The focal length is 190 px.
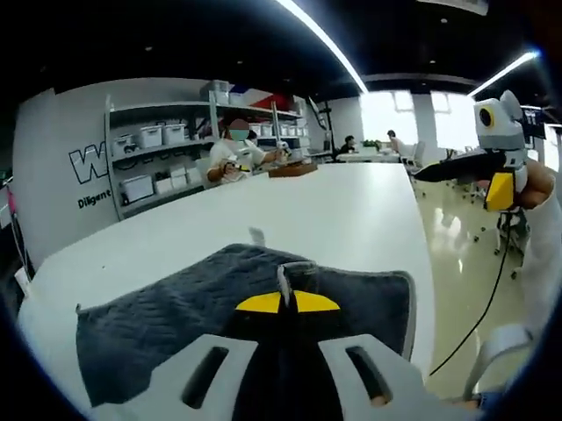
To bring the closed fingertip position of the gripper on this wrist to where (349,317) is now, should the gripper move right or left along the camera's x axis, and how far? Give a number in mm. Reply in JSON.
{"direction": "right", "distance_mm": 67}

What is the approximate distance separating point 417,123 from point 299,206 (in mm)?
5875

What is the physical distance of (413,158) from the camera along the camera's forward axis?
10.082 feet

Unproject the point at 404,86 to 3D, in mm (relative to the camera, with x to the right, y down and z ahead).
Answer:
(3549, -3674, 3731)

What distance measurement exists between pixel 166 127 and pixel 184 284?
2.328 metres

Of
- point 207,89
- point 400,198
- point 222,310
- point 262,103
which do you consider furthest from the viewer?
point 262,103

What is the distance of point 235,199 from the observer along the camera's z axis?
2.513ft

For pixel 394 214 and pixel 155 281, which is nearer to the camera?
pixel 155 281

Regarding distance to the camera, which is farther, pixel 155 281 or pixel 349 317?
pixel 155 281

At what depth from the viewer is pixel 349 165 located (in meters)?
1.527

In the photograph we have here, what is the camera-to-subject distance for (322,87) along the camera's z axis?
4.611m

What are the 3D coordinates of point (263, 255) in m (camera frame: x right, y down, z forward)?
(-0.035, 0.075, 0.301)

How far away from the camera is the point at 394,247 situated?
0.898 ft

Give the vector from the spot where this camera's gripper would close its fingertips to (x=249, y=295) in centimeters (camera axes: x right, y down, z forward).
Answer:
(-4.1, 5.5, 8.8)

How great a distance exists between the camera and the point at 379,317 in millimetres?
144

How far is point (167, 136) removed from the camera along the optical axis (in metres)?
1.840

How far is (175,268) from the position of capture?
0.950 feet

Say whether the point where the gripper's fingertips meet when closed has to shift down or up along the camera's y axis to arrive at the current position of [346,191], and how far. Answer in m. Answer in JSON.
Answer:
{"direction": "up", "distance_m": 0.120}

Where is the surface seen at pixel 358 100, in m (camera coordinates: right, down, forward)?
(2.298, -3.410, 4.722)

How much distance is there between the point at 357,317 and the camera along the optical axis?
15.3cm

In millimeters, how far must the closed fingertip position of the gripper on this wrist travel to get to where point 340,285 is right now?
118

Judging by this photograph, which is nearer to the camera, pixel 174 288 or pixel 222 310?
pixel 222 310

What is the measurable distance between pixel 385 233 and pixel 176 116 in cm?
308.3

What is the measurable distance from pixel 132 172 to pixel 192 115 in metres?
1.323

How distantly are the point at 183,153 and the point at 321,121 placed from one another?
82.25 inches

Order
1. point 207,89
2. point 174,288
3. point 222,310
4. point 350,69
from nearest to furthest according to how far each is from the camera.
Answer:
1. point 222,310
2. point 174,288
3. point 207,89
4. point 350,69

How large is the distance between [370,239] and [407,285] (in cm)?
15.1
